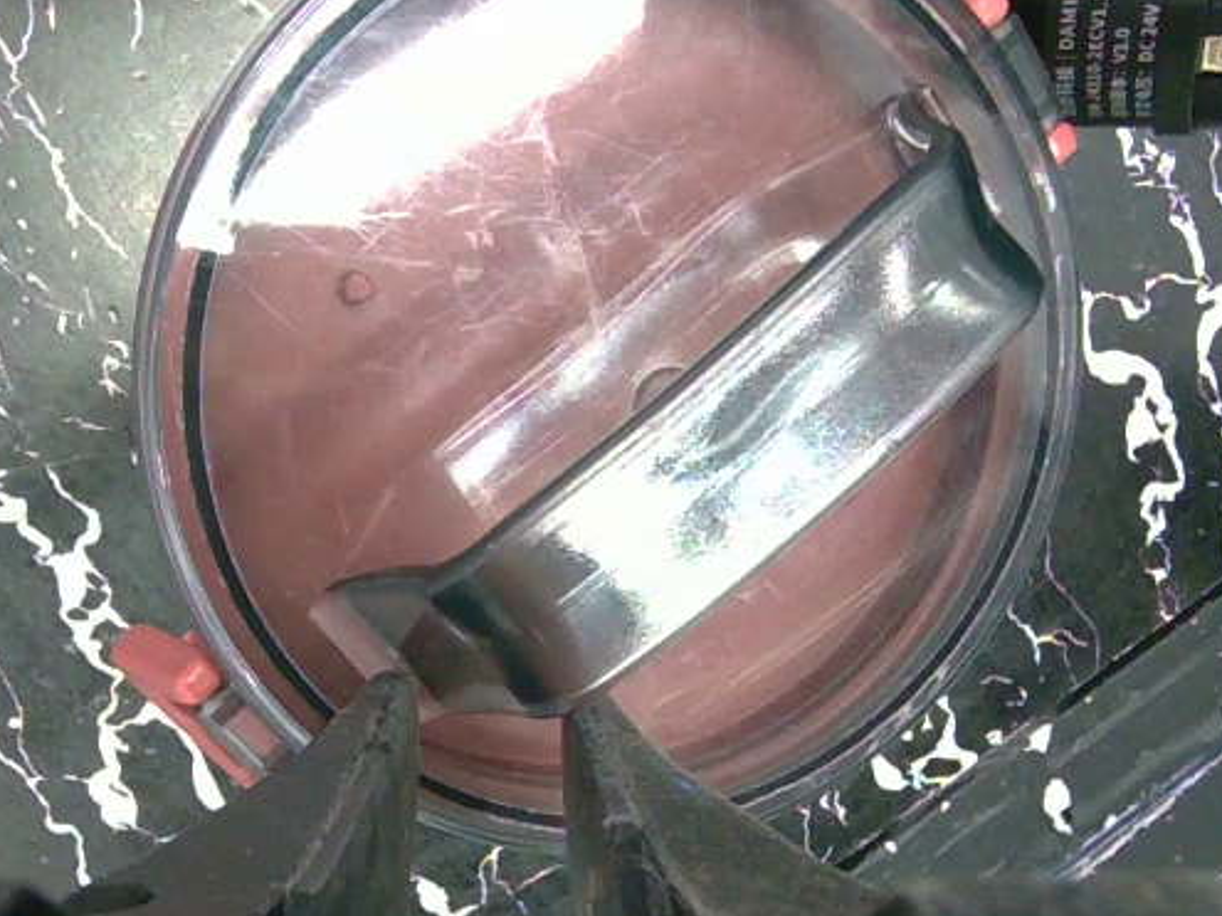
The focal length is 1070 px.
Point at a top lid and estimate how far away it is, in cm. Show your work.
Position in the image: (606, 327)
Edge pixels: (146, 395), (1067, 395)
Apparent size = 1067 - 146 = 921 px
True size ≈ 13.5 cm
Depth = focal length · true size / apparent size = 1070 · 13.5 / 921 = 15.7 cm
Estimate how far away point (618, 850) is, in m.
0.084
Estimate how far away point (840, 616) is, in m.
0.169
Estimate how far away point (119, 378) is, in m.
0.304
